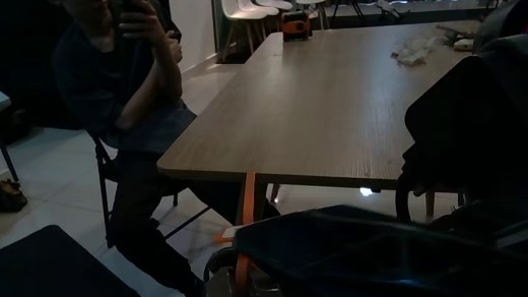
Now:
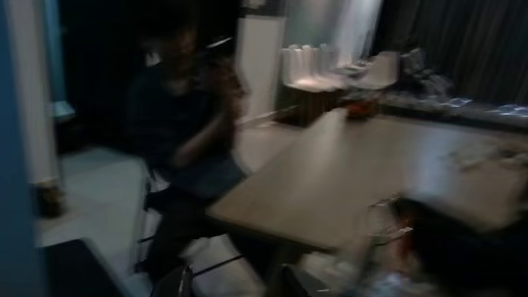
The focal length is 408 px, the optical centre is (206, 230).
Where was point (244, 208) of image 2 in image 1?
[194, 153]
